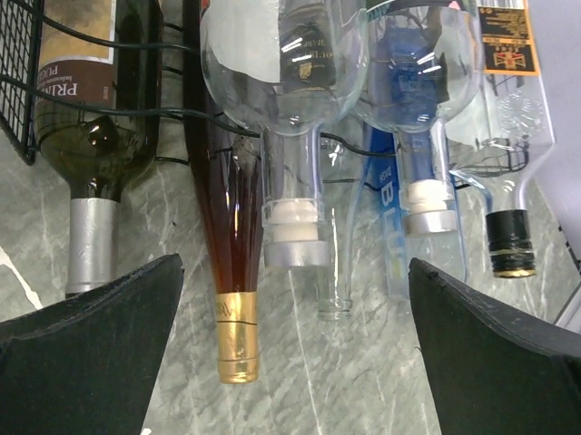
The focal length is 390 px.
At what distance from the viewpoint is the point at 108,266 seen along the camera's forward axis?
24.7cm

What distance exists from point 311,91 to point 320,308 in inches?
7.97

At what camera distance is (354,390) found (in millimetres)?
376

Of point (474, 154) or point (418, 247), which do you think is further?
point (418, 247)

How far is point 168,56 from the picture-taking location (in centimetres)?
33.5

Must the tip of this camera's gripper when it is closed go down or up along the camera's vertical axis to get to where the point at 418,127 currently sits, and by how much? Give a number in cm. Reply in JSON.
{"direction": "up", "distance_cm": 7.5}

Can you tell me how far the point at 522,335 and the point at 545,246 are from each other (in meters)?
0.583

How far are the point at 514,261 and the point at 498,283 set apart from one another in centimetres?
26.1

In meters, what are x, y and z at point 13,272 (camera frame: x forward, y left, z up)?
(0.274, 0.189, -0.038)

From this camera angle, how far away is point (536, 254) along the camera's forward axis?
1.783ft

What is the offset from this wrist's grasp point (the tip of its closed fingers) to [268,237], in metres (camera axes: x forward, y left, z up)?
(0.046, 0.012, 0.008)

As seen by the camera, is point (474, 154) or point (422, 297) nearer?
point (422, 297)

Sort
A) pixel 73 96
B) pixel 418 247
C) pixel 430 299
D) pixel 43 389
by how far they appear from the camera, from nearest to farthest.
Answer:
pixel 43 389 < pixel 430 299 < pixel 73 96 < pixel 418 247

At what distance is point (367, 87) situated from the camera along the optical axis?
0.804ft

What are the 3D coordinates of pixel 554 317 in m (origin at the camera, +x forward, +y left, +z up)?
(0.540, -0.380, -0.145)

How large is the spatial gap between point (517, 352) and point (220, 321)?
0.232 meters

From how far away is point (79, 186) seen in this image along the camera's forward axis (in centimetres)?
24.9

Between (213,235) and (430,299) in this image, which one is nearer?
(430,299)

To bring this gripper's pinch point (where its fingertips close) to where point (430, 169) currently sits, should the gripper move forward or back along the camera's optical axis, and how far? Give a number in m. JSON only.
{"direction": "forward", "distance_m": 0.088}

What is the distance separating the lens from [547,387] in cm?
6.0

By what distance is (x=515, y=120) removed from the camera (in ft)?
0.884

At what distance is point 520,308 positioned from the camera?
50.9 centimetres

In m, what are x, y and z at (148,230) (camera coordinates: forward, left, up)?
(0.318, 0.113, -0.011)

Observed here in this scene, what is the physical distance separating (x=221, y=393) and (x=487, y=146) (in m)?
0.281

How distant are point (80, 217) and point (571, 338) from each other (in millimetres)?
252

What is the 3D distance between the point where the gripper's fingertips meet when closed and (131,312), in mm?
61

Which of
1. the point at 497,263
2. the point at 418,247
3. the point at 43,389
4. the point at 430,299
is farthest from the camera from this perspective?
the point at 418,247
